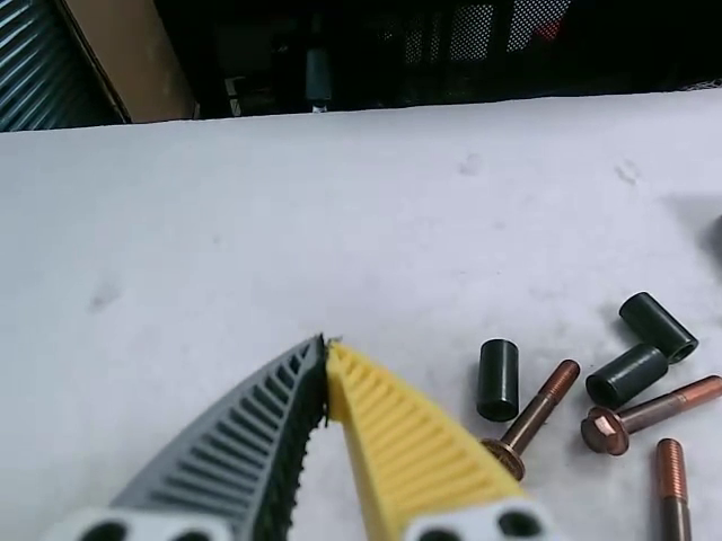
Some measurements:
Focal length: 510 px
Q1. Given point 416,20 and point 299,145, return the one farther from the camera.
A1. point 416,20

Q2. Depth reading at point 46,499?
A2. 207 mm

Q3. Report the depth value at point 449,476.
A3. 89 mm

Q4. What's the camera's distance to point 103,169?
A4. 394 mm

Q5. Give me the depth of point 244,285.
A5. 293 mm

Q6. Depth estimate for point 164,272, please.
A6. 304 mm

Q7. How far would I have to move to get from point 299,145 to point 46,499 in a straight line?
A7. 287 mm

